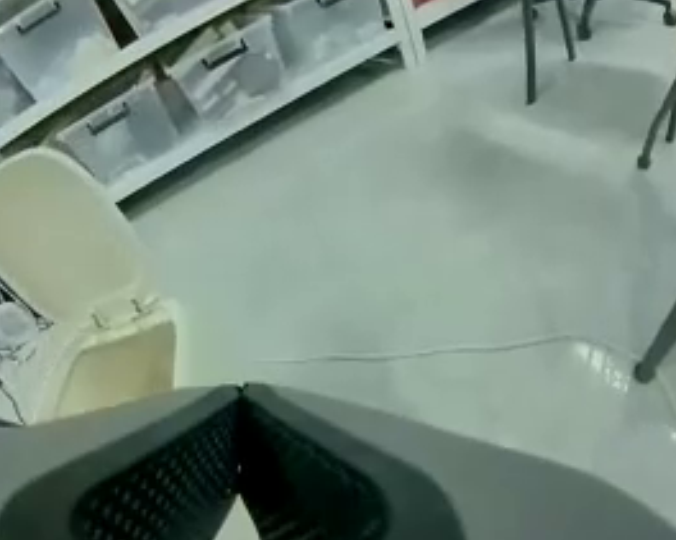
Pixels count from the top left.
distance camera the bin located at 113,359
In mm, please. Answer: 442 mm
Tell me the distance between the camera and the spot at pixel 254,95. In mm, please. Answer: 1358 mm
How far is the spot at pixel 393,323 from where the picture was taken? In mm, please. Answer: 825 mm
